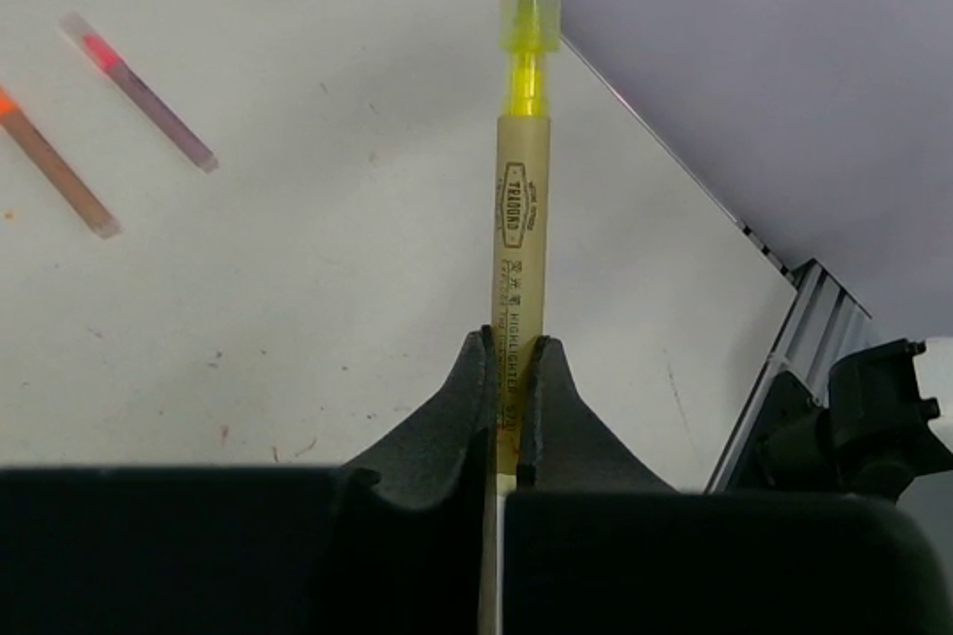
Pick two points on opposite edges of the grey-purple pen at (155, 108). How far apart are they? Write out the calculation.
Actual size ≈ 12.7 cm
Opposite edges: (66, 17), (214, 169)
Size in the image = √((214 - 66)² + (169 - 17)²) = 212 px
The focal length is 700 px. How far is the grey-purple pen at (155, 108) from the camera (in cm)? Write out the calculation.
Depth = focal length × actual size / size in the image = 700 × 12.7 / 212 = 41.9 cm
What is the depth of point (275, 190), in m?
0.432
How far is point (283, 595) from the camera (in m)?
0.031
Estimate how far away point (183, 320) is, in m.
0.362
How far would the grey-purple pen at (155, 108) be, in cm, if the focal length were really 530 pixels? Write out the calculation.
Depth = focal length × actual size / size in the image = 530 × 12.7 / 212 = 31.8 cm
